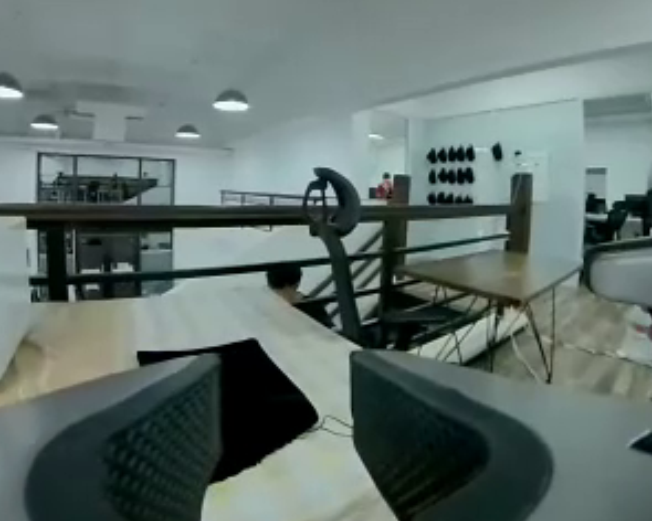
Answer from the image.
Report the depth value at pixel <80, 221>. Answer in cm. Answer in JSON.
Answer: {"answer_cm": 84.4}
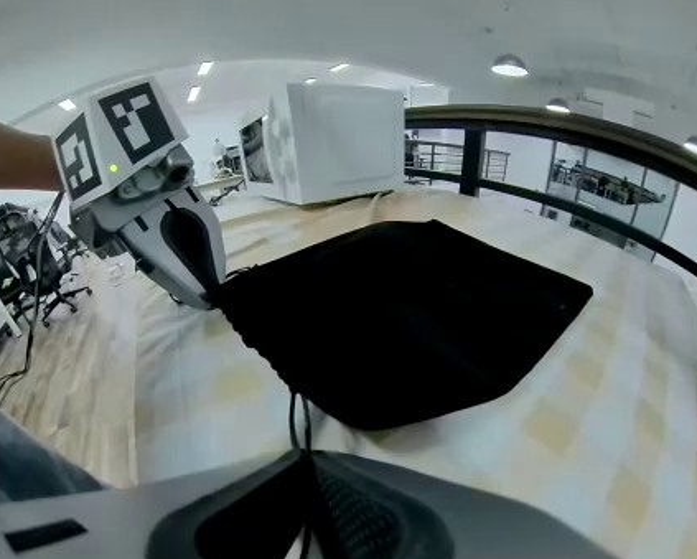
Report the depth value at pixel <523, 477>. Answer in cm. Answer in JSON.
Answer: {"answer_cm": 8.6}
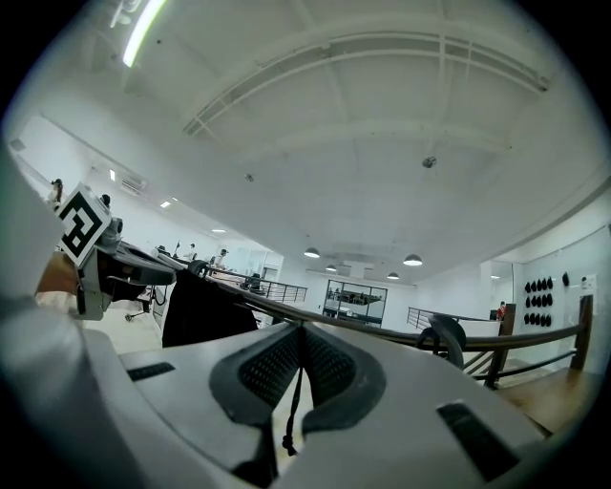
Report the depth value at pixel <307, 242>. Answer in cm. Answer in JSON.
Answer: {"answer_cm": 562.6}
